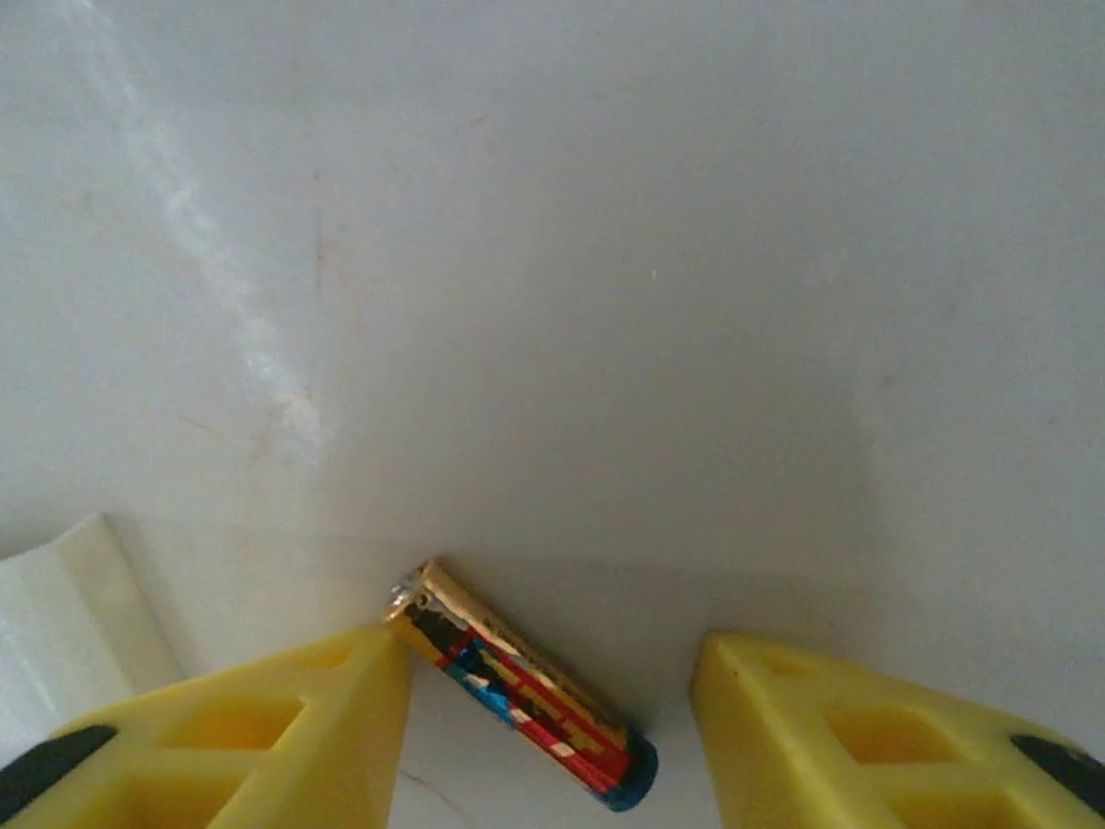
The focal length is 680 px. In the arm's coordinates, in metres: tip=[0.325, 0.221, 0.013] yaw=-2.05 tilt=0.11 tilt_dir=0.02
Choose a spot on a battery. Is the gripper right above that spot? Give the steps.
Battery: at (435, 613)
Going straight down, the gripper lands at: (559, 657)
Gap right in the picture ≈ -0.014 m
Gap up in the picture ≈ 0.014 m
Picture right, in the arm's axes = (cos(yaw), sin(yaw)) = (cos(-2.05), sin(-2.05)) = (-0.461, -0.887)
Picture up, in the arm's axes = (-sin(yaw), cos(yaw)) = (0.887, -0.461)
Move = gap right · picture right + gap up · picture up = -0.014 · (-0.461, -0.887) + 0.014 · (0.887, -0.461) = (0.019, 0.006) m
Target = tip + move = (0.325, 0.221) + (0.019, 0.006) = (0.344, 0.227) m
Length of the move = √(0.019² + 0.006²) = 0.01992 m
Lined up (within 0.02 m)? 0.01992 < 0.02, so yes
